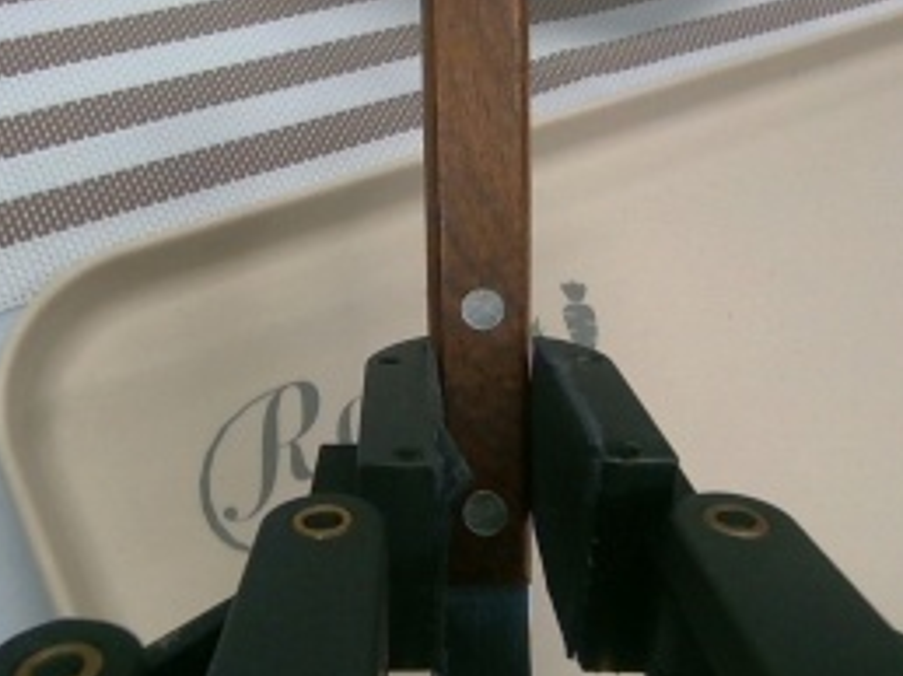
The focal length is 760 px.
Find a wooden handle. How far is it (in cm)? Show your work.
Position in the image: (474, 19)
Edges: (428, 280), (526, 280)
Size in pixels = 526 − 428 = 98 px
Actual size ≈ 1.2 cm
Distance = focal length × actual size / size in pixels = 760 × 1.2 / 98 = 9.3 cm
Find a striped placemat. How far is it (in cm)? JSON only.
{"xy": [15, 120], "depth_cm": 17.5}
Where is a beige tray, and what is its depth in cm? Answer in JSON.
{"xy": [841, 222], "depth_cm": 21.4}
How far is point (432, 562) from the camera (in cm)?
7.8
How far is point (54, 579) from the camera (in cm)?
12.6
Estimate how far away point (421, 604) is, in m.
0.079
